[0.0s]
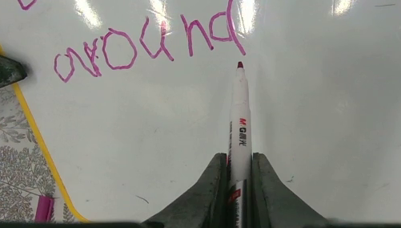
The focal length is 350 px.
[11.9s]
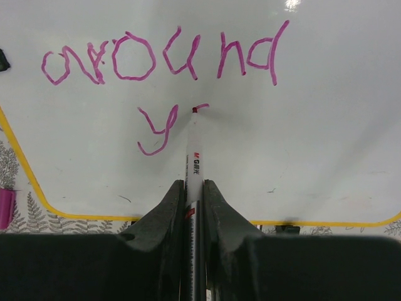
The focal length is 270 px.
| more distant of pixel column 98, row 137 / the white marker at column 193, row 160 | Pixel column 98, row 137 |
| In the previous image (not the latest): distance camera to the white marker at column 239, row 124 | 15.1 cm |
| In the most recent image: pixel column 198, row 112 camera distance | 18.8 cm |
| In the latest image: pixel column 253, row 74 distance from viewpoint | 17.1 cm |
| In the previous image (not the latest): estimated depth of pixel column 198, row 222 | 7.9 cm |
